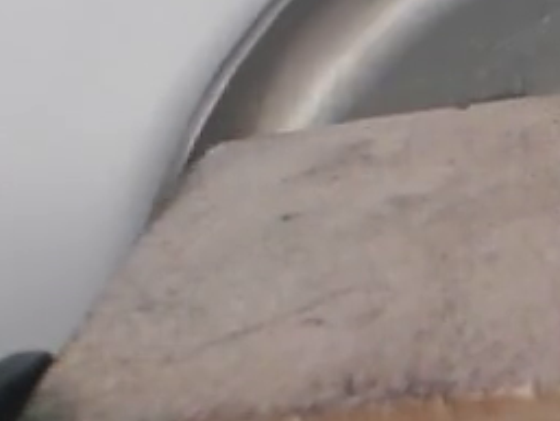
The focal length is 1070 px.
camera to pixel 247,415 distance pls
Measure in centimetres. Reply in plain English.
The camera sees pixel 247,415 at a depth of 9.9 centimetres.
Is pixel 42,112 nearer than 55 centimetres to the camera or not?
Yes.
Let me know whether pixel 168,88 is farther from the camera than 70 centimetres.
No.
What's the depth of pixel 142,177 in this frame (centimetres)? Reply in plain English.
The distance between the camera and pixel 142,177 comes out to 27.1 centimetres.
Please compute the straight-line distance between pixel 11,265 and pixel 27,406. Measure in centimetres. Reply in plain English.
From pixel 11,265 to pixel 27,406 it is 16.9 centimetres.
which of pixel 386,304 and pixel 11,265 does the camera see from farther away
Reply in plain English.
Out of pixel 386,304 and pixel 11,265, the one further from the camera is pixel 11,265.
Estimate the distance that separates pixel 168,88 and pixel 142,177. Measure in centimetres. Reply in plain English.
The Euclidean distance from pixel 168,88 to pixel 142,177 measures 2.3 centimetres.
